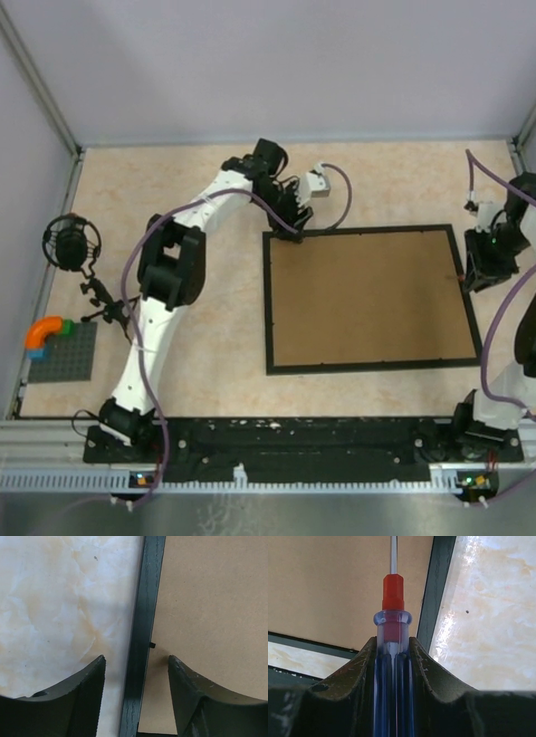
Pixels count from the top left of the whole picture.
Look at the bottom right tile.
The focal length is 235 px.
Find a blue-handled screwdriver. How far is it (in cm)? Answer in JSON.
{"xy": [393, 591], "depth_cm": 13.3}
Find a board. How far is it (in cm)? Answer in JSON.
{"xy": [307, 548], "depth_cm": 21.2}
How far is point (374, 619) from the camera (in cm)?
13.1
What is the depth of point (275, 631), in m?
0.309
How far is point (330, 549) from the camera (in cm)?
20.8
